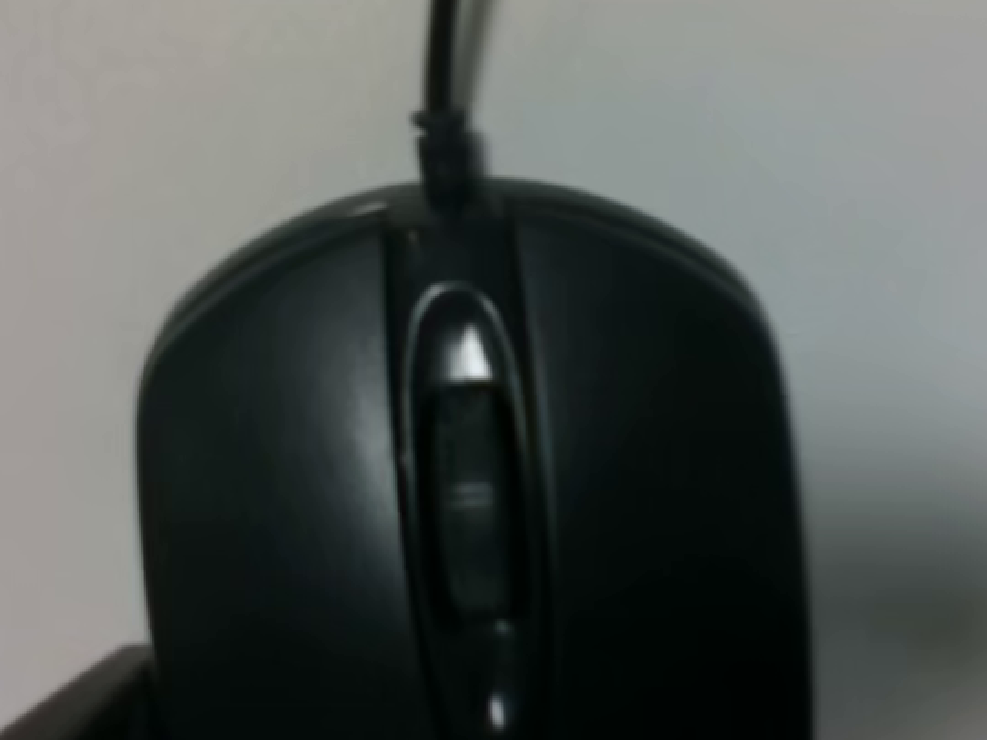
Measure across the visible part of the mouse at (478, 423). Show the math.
True size ≈ 5.6 cm
Edges: (137, 423), (790, 423)
Size in pixels = 790 − 137 = 653 px
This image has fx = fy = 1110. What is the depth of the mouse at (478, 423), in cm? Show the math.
Distance = focal length × true size / size in pixels = 1110 × 5.6 / 653 = 9.5 cm
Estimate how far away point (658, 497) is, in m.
0.09
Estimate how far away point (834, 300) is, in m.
0.12
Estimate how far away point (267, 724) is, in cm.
9.4
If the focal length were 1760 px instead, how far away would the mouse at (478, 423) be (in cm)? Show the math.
Distance = focal length × true size / size in pixels = 1760 × 5.6 / 653 = 15.1 cm
